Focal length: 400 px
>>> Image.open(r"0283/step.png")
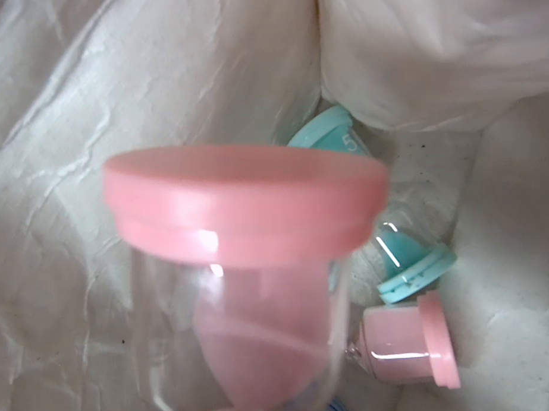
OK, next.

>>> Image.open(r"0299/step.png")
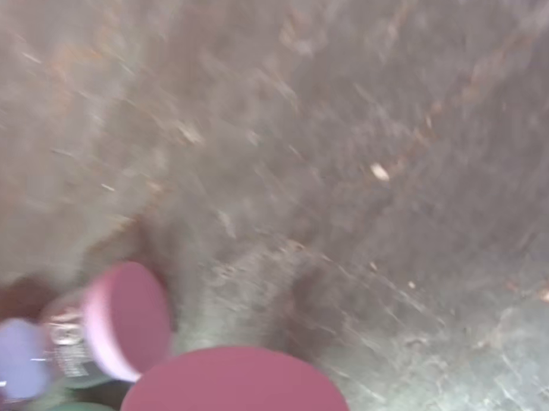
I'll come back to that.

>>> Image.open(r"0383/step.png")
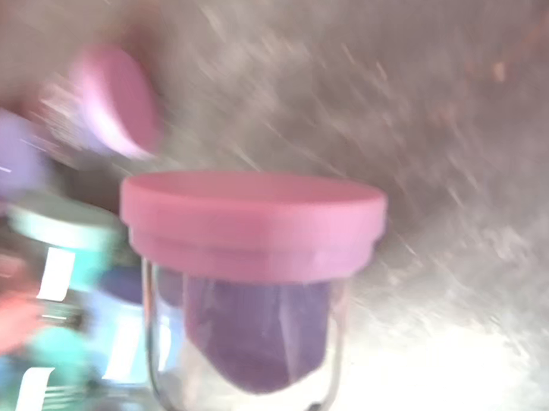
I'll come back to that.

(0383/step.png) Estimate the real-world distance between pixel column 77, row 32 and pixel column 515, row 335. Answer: I'd say 9.1 inches.
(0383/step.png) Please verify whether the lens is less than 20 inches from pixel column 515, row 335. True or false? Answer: true
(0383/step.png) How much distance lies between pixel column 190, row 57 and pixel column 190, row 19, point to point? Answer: 0.6 inches or so.
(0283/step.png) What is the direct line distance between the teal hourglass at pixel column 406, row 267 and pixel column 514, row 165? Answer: Approximately 2.9 inches.
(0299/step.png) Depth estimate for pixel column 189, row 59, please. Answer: It's roughly 7.0 inches from the lens.
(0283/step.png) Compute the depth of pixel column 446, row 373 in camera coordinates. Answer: Roughly 7.7 inches from the viewpoint.
